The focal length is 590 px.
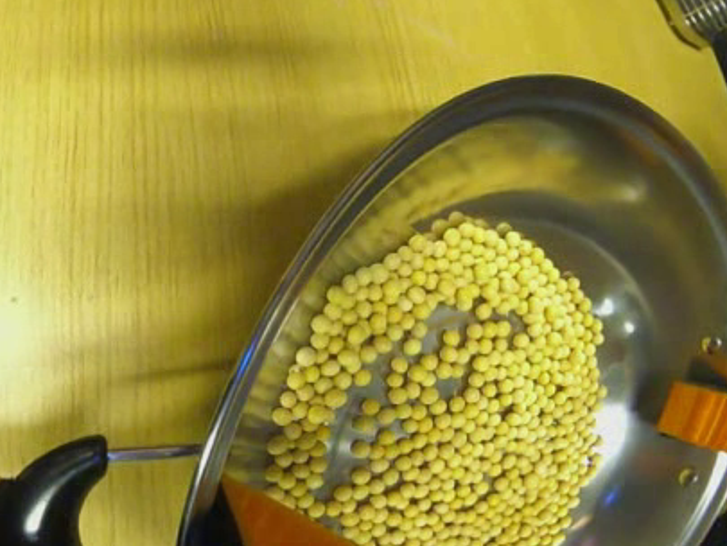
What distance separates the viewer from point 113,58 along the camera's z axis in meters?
0.173

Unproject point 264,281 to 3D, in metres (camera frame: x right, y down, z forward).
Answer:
(-0.034, 0.003, 0.195)

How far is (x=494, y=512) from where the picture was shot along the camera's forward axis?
0.233 meters

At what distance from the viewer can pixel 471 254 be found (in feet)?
0.750

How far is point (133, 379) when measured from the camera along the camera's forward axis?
0.554 ft

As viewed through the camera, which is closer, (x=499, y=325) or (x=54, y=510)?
(x=54, y=510)

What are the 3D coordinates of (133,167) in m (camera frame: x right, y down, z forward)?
(-0.074, -0.040, 0.174)

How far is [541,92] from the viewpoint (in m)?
0.172

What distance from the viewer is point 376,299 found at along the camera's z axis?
0.208 metres

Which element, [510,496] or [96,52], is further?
[510,496]

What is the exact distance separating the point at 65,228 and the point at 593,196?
0.207 meters

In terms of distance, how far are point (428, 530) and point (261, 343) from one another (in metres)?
0.145

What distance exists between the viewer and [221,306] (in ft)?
0.611

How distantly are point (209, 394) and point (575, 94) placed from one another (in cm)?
16.7

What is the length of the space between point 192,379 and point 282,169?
0.293 feet

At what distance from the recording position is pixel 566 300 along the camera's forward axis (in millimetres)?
258

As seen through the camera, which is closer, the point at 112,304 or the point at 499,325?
the point at 112,304

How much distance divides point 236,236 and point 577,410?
7.29 inches

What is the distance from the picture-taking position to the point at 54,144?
16.1cm

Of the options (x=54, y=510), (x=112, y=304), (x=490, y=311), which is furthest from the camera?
(x=490, y=311)

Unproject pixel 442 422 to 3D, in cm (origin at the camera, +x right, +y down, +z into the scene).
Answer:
(3.5, 6.4, 21.9)

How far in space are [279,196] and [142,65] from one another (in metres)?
0.072

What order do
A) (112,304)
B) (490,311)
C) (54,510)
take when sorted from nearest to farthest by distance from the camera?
(54,510) → (112,304) → (490,311)
